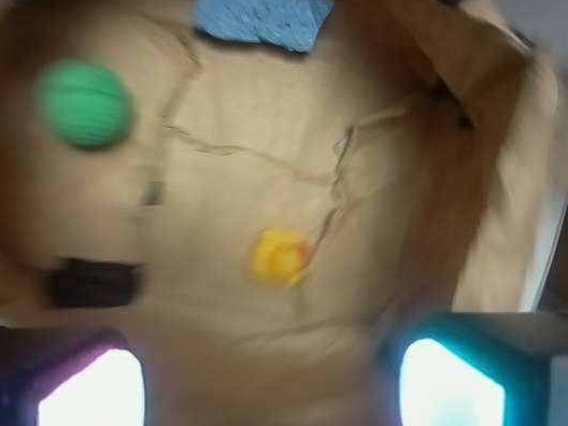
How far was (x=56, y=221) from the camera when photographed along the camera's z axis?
0.193m

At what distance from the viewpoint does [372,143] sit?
218 mm

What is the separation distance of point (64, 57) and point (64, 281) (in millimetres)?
128

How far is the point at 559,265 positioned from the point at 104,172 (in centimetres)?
32.2

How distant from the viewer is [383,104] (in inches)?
8.53

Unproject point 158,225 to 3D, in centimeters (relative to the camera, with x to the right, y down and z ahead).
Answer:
(-7.3, 0.7, 20.4)

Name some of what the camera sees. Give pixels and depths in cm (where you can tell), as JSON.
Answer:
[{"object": "blue rectangular sponge", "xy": [265, 12], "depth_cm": 18.5}, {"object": "crumpled brown paper bag basin", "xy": [490, 144]}, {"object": "small yellow rubber toy duck", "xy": [279, 256], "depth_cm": 21.9}, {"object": "green textured ball", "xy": [86, 103], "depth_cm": 15.3}]

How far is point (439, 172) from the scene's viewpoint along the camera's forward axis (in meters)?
0.219

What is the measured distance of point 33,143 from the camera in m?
0.187

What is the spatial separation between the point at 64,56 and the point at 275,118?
124mm

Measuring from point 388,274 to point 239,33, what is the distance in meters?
0.168

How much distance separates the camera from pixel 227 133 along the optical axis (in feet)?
0.680

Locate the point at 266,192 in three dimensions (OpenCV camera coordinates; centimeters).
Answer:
(-1.1, -1.3, 21.5)

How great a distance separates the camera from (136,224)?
0.202 metres

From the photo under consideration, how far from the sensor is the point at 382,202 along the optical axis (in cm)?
22.4
